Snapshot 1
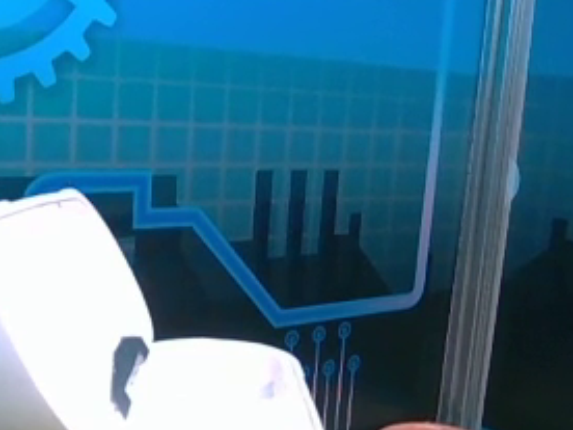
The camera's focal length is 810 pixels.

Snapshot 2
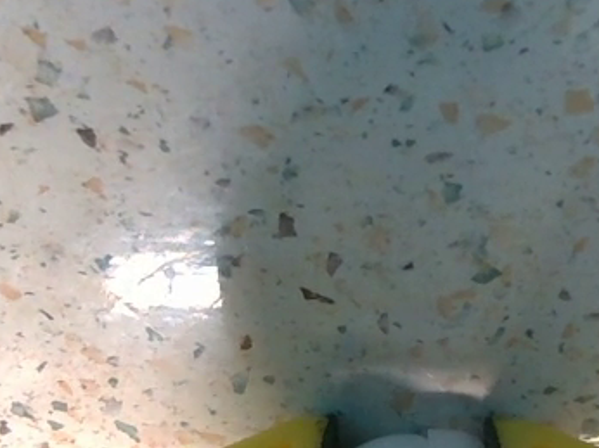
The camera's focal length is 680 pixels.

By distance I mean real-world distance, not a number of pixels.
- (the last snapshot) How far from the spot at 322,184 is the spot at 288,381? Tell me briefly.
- Somewhere around 2.9 centimeters.
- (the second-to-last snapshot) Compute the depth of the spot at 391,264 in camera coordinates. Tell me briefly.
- About 90.1 centimeters from the camera.
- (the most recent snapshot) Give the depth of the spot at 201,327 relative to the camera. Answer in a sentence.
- The camera is 9.0 centimeters from the spot at 201,327.
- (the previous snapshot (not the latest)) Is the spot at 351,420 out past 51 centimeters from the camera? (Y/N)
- Y
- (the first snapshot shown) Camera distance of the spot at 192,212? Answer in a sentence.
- That's 71.9 centimeters.
